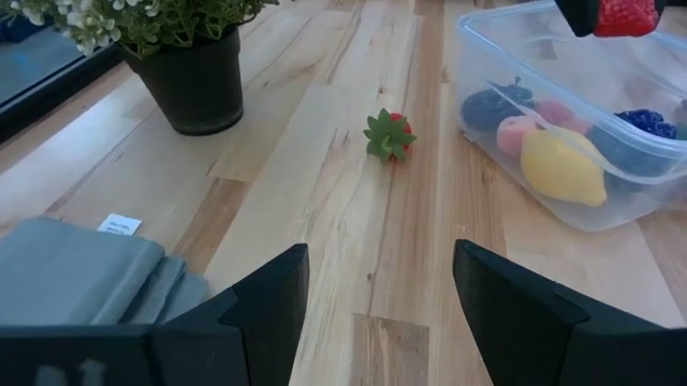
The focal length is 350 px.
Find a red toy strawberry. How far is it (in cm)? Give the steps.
Pixel: (390, 135)
Opposite edges: (376, 156), (400, 114)
Size in the image = sqrt((400 - 376)**2 + (156 - 114)**2) = 48 px
True size ~ 3.6 cm
Depth = focal length * true size / size in the image = 350 * 3.6 / 48 = 26.2 cm
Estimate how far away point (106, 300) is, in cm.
16.8
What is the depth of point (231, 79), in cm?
27.3
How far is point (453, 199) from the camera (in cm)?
24.3
